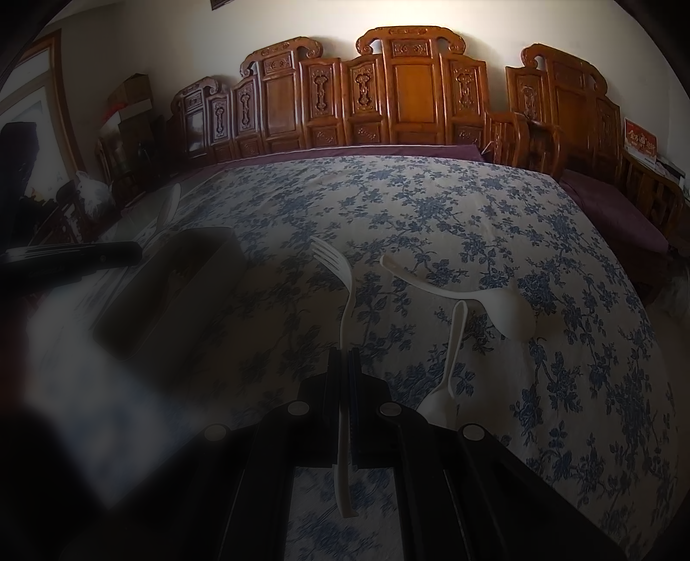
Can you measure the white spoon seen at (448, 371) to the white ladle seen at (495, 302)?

Approx. 2.9 in.

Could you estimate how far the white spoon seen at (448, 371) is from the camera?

Approx. 7.4 in.

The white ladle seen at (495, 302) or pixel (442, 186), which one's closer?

The white ladle seen at (495, 302).

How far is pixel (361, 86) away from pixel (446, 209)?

Approx. 41.9 in.

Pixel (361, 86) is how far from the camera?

Approx. 39.3 in.

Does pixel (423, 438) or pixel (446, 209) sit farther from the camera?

Pixel (446, 209).

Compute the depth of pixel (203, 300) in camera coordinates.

Approx. 9.8 in.

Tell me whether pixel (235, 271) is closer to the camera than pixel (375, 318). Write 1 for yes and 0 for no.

0

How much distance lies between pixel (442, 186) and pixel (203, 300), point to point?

Approx. 16.7 in.

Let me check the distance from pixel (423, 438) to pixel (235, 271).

Approx. 11.3 in.

